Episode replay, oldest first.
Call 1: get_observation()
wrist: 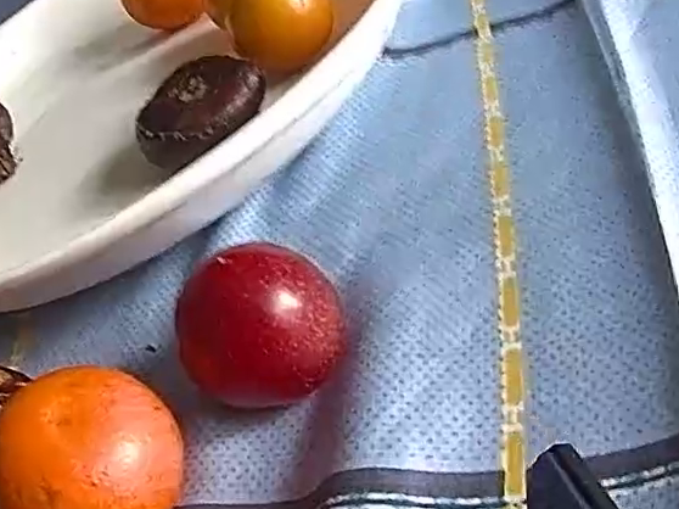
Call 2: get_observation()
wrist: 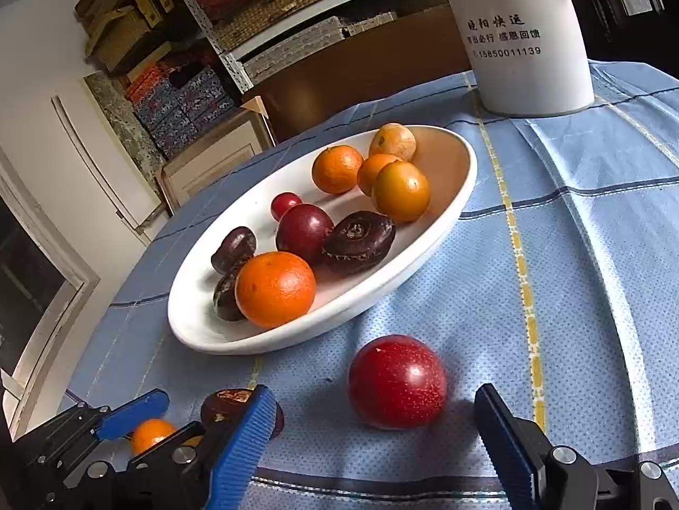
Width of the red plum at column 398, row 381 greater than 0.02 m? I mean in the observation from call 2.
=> Yep.
